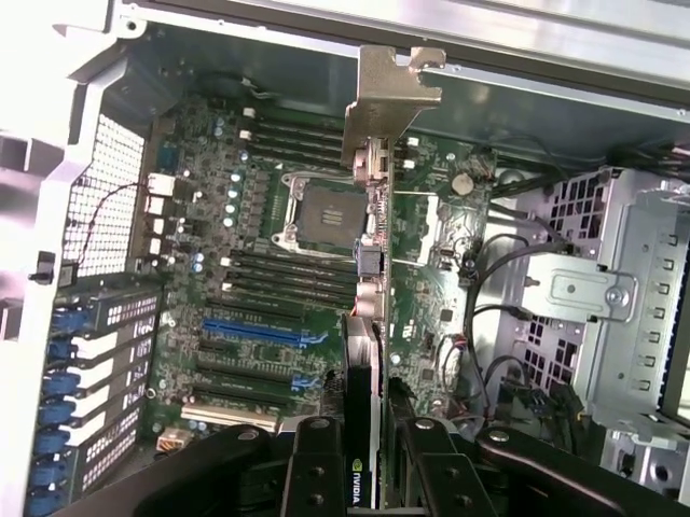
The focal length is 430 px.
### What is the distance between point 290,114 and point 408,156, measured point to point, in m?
~0.114 metres

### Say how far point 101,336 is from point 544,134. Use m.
~0.365 metres

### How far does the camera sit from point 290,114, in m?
~0.387 metres

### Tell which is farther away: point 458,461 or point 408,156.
point 408,156

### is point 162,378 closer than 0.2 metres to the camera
no

